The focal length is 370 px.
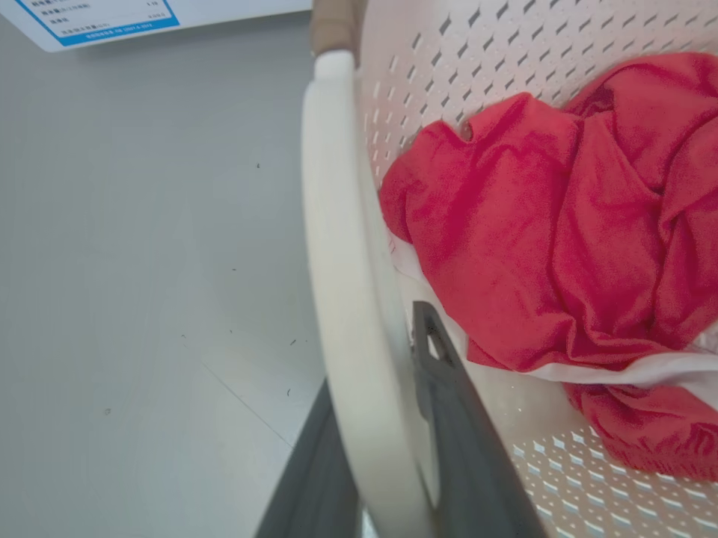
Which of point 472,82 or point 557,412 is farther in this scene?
point 557,412

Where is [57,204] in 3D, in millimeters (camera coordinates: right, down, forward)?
(-170, -37, 219)

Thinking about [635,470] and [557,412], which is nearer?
[635,470]

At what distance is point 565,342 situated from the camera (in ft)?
0.589

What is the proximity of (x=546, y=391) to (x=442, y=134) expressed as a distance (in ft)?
0.509

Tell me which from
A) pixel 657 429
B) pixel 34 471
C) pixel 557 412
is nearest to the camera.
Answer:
pixel 657 429

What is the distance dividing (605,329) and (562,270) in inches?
1.42

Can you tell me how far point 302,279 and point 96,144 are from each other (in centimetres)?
14.2

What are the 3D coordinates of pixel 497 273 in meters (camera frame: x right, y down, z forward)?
(0.074, 0.002, 0.187)

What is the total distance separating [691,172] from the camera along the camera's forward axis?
5.60 inches

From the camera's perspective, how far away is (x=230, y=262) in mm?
218

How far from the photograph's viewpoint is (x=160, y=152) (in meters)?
0.220

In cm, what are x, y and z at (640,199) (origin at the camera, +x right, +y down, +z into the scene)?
(13.6, -3.3, 15.8)

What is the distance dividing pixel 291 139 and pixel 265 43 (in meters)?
0.063

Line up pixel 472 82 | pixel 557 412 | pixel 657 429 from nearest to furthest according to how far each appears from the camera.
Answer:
pixel 657 429 → pixel 472 82 → pixel 557 412

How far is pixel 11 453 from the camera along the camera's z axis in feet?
0.699

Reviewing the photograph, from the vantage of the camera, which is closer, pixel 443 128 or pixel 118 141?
pixel 443 128

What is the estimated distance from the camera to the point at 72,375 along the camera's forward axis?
21.5 cm

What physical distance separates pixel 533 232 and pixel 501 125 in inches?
2.35

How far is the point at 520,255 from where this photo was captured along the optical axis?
186mm

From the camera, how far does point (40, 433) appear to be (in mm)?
214

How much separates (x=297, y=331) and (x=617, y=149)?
196 millimetres

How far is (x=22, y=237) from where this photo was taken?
21.8 centimetres
